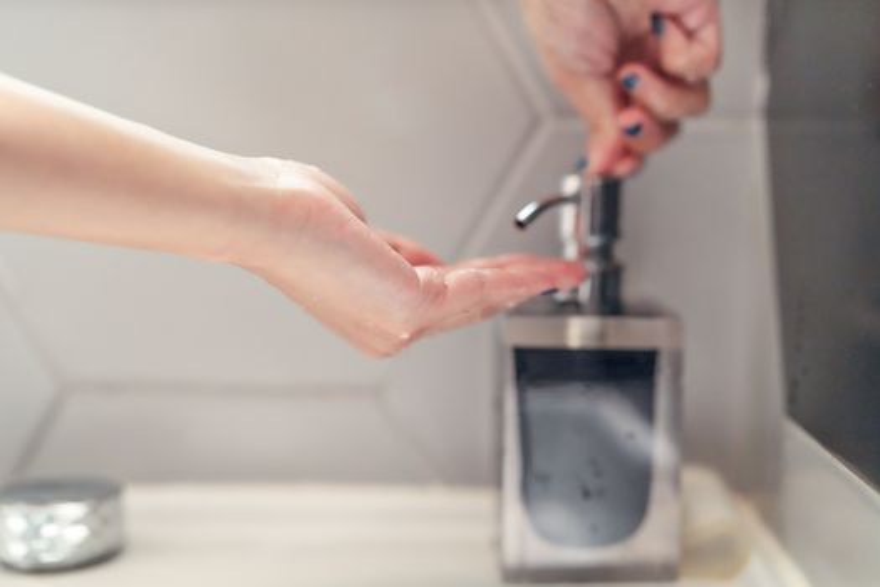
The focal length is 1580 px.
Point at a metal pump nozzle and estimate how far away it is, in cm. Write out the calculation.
Position in the image: (587, 237)
Opposite edges: (569, 175), (610, 314)
Size in pixels = √((610 - 569)² + (314 - 175)²) = 145 px
Actual size ≈ 6.4 cm
Distance = focal length × actual size / size in pixels = 1580 × 6.4 / 145 = 69.7 cm
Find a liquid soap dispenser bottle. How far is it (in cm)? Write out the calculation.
Position in the image: (589, 415)
Opposite edges: (575, 173), (592, 579)
Size in pixels = √((592 - 575)² + (579 - 173)²) = 406 px
Actual size ≈ 17.6 cm
Distance = focal length × actual size / size in pixels = 1580 × 17.6 / 406 = 68.5 cm
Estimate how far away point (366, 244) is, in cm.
57.1
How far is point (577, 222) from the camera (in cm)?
70.7
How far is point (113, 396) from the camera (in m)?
0.771
